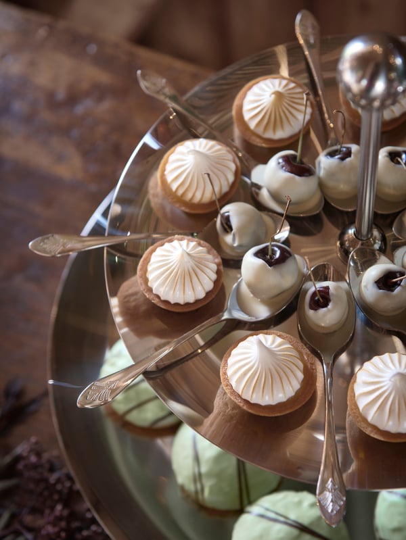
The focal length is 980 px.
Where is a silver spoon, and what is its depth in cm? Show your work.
Pixel: (327, 358)
Opposite edges: (323, 263), (331, 524)
Apparent size = √((331 - 323)² + (524 - 263)²) = 261 px
True size ≈ 12.2 cm
Distance = focal length × true size / apparent size = 980 × 12.2 / 261 = 45.8 cm
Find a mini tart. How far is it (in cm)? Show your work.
Pixel: (265, 375)
Opposite edges: (220, 370), (316, 376)
Apparent size = √((316 - 220)² + (376 - 370)²) = 96 px
True size ≈ 4.5 cm
Distance = focal length × true size / apparent size = 980 × 4.5 / 96 = 45.9 cm
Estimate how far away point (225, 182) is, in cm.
51.4
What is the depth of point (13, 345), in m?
0.699
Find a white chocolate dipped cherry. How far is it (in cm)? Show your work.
Pixel: (242, 227)
Opposite edges: (216, 230), (275, 224)
Apparent size = √((275 - 216)² + (230 - 224)²) = 59 px
True size ≈ 2.9 cm
Distance = focal length × true size / apparent size = 980 × 2.9 / 59 = 48.2 cm
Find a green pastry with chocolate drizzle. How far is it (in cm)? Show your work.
Pixel: (216, 474)
Opposite edges: (172, 451), (260, 495)
Apparent size = √((260 - 172)² + (495 - 451)²) = 98 px
True size ≈ 5.8 cm
Distance = focal length × true size / apparent size = 980 × 5.8 / 98 = 58.0 cm
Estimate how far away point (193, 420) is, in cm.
46.2
